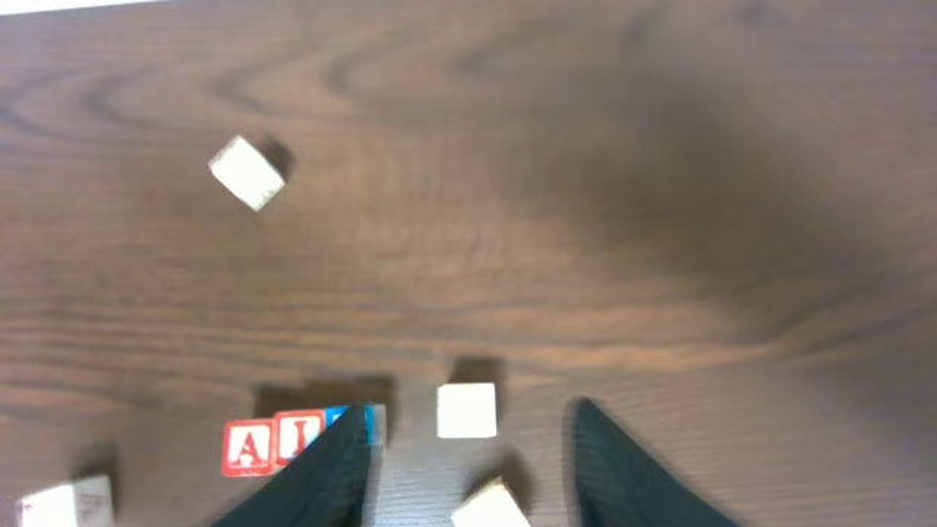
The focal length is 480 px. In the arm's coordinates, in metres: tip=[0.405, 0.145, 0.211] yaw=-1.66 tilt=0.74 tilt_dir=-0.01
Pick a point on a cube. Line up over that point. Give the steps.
Cube: pixel (466, 400)
Going straight down, the gripper lands at: (489, 422)
Gap right in the picture: about -0.014 m
Gap up in the picture: about 0.013 m
Picture right, in the arm's axes = (cos(yaw), sin(yaw)) = (cos(-1.66), sin(-1.66)) = (-0.089, -0.996)
Picture up, in the arm's axes = (-sin(yaw), cos(yaw)) = (0.996, -0.089)
Move = gap right * picture right + gap up * picture up = -0.014 * (-0.089, -0.996) + 0.013 * (0.996, -0.089) = (0.014, 0.013) m
Goal = tip + move = (0.405, 0.145) + (0.014, 0.013) = (0.419, 0.158) m
Distance to move = sqrt(0.014^2 + 0.013^2) = 0.019 m
Lined up to begin with (within 0.02 m)? 0.019 < 0.02, so yes
